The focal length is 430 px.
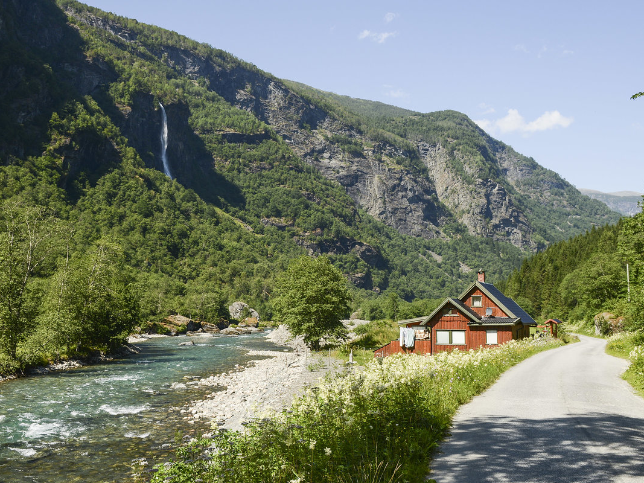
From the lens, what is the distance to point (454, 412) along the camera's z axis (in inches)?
500

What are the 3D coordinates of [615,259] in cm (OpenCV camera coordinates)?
(4920, 307, 7140)

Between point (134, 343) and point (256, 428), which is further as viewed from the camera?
point (134, 343)

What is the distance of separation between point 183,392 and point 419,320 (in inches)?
892

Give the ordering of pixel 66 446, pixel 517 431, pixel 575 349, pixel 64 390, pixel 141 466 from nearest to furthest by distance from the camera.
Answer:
pixel 517 431 → pixel 141 466 → pixel 66 446 → pixel 64 390 → pixel 575 349

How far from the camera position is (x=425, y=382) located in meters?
14.4

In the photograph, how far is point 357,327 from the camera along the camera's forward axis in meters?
77.9

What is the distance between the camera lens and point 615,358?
2989cm

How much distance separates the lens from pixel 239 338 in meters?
80.0

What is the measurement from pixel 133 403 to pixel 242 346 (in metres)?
39.3

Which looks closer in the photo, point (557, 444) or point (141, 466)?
point (557, 444)

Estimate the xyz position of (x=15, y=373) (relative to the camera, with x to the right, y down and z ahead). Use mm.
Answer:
(-22004, 9486, 31180)

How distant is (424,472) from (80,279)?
139ft

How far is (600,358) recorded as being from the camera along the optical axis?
29247 mm

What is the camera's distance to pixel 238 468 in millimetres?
7192

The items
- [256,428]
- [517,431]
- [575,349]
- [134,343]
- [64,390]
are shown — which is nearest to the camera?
[256,428]

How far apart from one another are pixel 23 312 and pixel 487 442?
3478 centimetres

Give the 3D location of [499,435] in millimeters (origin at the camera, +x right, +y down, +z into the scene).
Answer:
(4173, 4544, 10057)

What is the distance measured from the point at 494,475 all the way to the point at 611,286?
73483 millimetres

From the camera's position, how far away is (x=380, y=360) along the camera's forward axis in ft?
89.4

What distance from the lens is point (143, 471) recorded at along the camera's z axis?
5730 mm

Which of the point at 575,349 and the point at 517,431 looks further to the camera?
the point at 575,349

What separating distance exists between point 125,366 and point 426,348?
89.6ft
